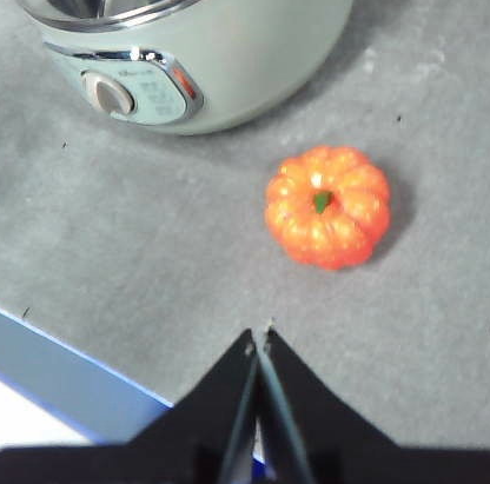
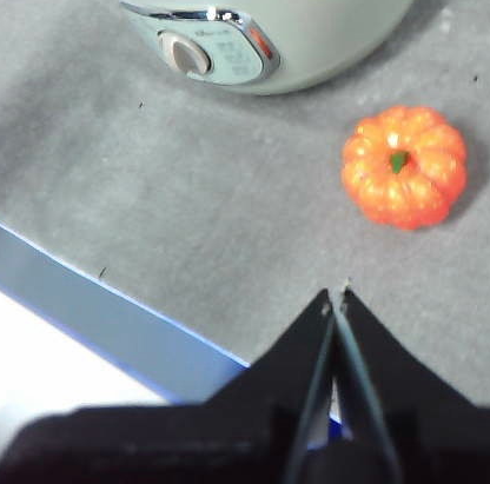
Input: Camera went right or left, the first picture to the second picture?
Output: left
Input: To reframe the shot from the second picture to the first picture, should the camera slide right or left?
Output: right
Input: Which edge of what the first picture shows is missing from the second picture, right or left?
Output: right
